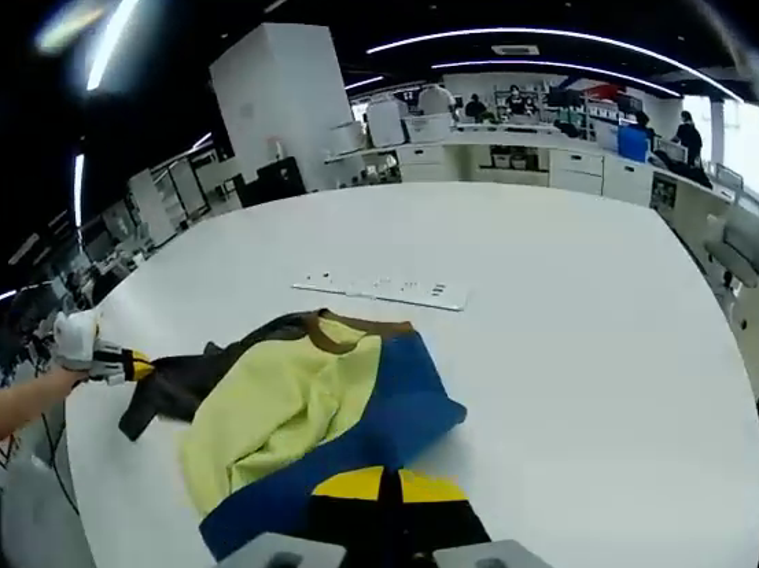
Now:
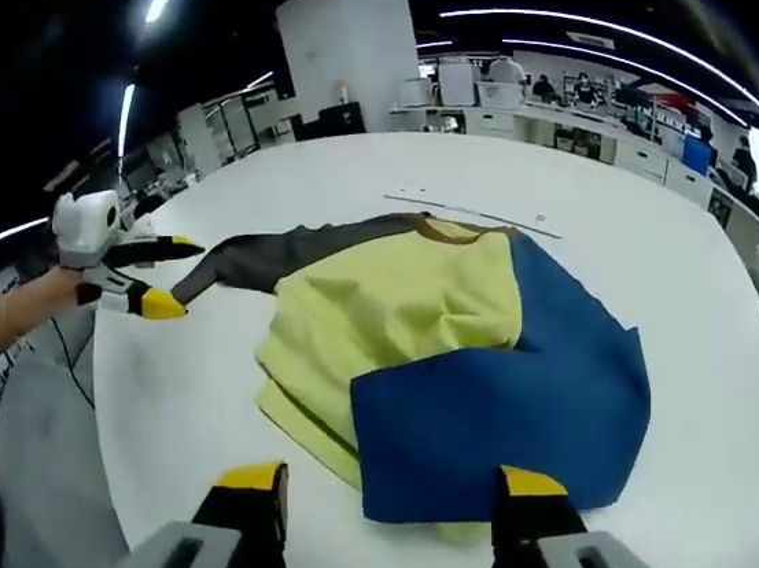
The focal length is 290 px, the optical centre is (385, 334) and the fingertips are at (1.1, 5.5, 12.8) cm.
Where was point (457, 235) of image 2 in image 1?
[342, 339]
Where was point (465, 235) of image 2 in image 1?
[350, 338]
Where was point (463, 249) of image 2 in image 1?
[339, 359]
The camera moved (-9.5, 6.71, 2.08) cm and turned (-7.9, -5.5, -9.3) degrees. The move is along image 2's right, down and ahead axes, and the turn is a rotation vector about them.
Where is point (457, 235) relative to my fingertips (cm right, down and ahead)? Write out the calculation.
In image 1: (342, 339)
Lens distortion: small
With the camera's turn undone = (342, 339) rotated by (7.9, 5.5, 9.3) degrees = (373, 294)
Disparity in x = 373 - 457 = -84 px
Pixels from centre = 373 - 385 = -12 px
Depth = (focal length * move right - pixels from centre * move ahead) / disparity = (290 * (-9.5) - (-12) * 2.08) / (-84) = (-2755 - (-24.96)) / (-84) = -2730.04 / (-84) = 32.5 cm
Right of the camera ~ 8.7 cm
Down from the camera ~ -12.0 cm
Offset = (right, down, depth) - fingertips = (8.7, -12.0, 32.5) - (1.1, 5.5, 12.8) = (7.6, -17.5, 19.7) cm
Would the fingertips close on that exact spot? no
